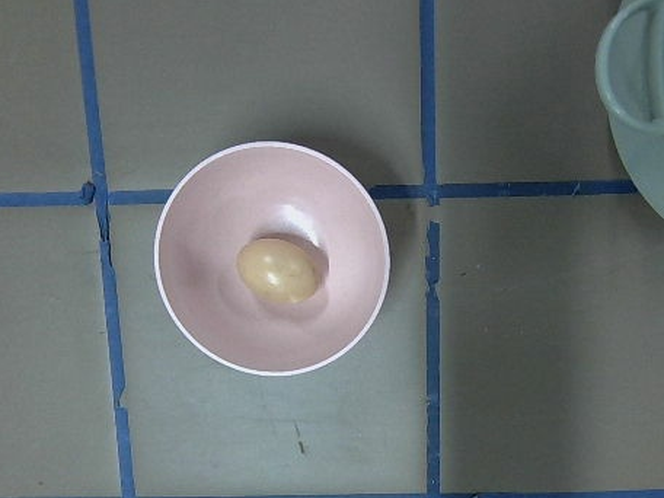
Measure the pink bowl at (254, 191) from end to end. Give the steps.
Physical size: about 14.8 cm
Opposite edges: (155, 259), (389, 259)
Size in pixels = 389 - 155 = 234 px
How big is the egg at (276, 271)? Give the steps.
Physical size: about 5.0 cm
Opposite edges: (261, 239), (293, 304)
Size in pixels = sqrt((293 - 261)^2 + (304 - 239)^2) = 72 px
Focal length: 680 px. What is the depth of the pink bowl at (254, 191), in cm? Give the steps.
Distance from the camera = focal length * physical size / size in pixels = 680 * 14.8 / 234 = 43.0 cm
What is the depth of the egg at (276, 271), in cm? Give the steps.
Distance from the camera = focal length * physical size / size in pixels = 680 * 5.0 / 72 = 47.2 cm
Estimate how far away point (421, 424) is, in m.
0.520
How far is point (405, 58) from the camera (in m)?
0.470
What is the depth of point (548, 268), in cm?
49.6
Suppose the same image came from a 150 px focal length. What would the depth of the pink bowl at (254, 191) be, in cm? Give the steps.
Distance from the camera = focal length * physical size / size in pixels = 150 * 14.8 / 234 = 9.5 cm
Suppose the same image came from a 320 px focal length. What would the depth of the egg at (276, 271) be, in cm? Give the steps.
Distance from the camera = focal length * physical size / size in pixels = 320 * 5.0 / 72 = 22.2 cm
